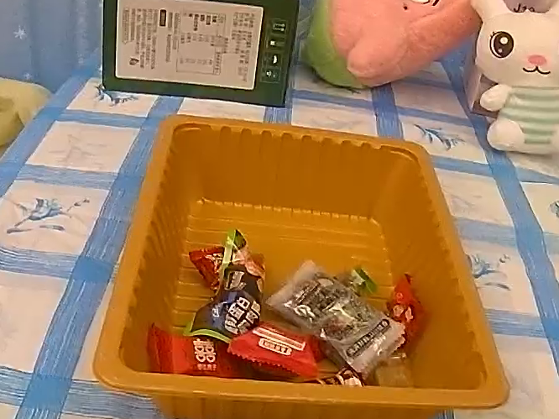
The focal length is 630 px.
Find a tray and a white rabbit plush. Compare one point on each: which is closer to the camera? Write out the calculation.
Tray: pixel (344, 201), depth: about 51.4 cm
White rabbit plush: pixel (530, 54), depth: about 58.9 cm
Depths: 51.4 < 58.9
Closer to the camera: tray
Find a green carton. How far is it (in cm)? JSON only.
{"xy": [199, 19], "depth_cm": 58.7}
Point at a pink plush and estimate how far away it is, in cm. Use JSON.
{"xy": [377, 31], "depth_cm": 64.2}
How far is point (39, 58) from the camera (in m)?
1.128
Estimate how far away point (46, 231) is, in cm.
45.6
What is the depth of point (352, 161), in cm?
49.8
